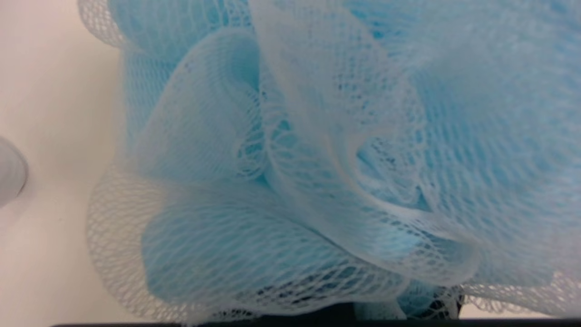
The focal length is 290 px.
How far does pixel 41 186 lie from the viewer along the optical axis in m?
0.178

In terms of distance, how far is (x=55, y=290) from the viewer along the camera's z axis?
19.7cm

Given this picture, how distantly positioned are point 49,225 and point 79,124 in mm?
72

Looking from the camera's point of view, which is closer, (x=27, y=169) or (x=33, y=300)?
(x=27, y=169)

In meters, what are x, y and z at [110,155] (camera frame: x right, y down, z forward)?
(-0.105, -0.006, 0.170)

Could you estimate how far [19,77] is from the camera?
16.2 centimetres

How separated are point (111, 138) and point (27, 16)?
2.93 inches

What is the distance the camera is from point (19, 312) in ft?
0.668

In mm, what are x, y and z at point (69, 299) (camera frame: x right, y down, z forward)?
(-151, 91, 198)

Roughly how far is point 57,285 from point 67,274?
13 mm

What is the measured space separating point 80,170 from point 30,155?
1.23 inches

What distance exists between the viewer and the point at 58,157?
0.172m

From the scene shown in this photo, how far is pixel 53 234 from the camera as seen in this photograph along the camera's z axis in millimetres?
186

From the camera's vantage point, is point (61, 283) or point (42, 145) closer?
point (42, 145)

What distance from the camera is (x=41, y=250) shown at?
189mm

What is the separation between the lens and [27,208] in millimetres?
182

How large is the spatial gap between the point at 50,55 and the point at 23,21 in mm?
20

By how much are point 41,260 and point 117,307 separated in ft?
0.189

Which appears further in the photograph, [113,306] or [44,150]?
[113,306]

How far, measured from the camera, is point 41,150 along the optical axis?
172 mm

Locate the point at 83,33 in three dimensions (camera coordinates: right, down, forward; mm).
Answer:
(-110, -70, 154)
